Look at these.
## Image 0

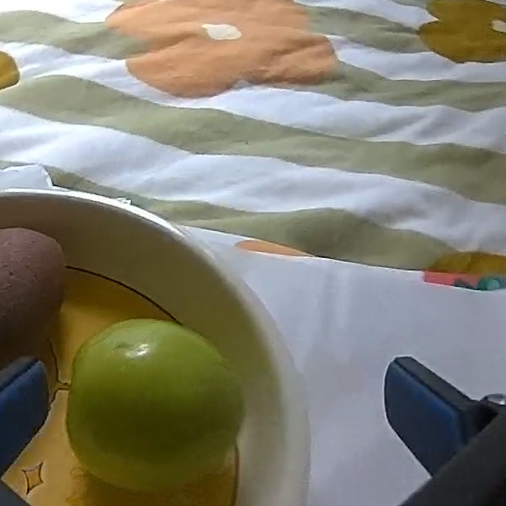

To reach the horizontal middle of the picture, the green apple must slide right.
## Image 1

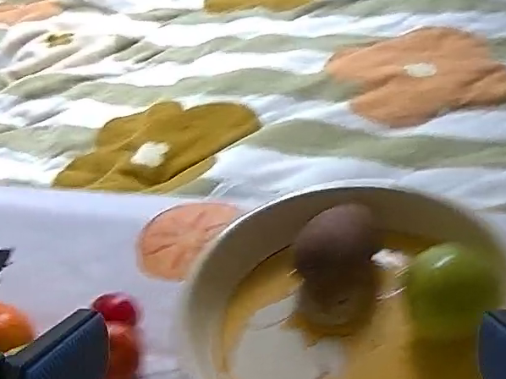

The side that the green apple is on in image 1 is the right.
